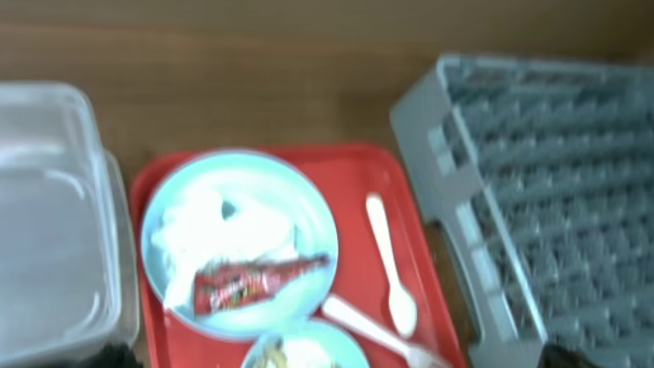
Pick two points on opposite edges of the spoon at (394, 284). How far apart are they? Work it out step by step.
Actual size ~ 15.7 cm
Edges: (367, 198), (411, 334)
Size in the image = sqrt((411 - 367)**2 + (334 - 198)**2) = 143 px
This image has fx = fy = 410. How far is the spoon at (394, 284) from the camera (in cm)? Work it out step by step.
Depth = focal length * actual size / size in the image = 410 * 15.7 / 143 = 45.0 cm
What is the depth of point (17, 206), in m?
0.344
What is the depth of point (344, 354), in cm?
38.7
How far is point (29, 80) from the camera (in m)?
0.390
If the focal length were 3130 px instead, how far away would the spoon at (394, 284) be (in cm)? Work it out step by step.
Depth = focal length * actual size / size in the image = 3130 * 15.7 / 143 = 343.6 cm
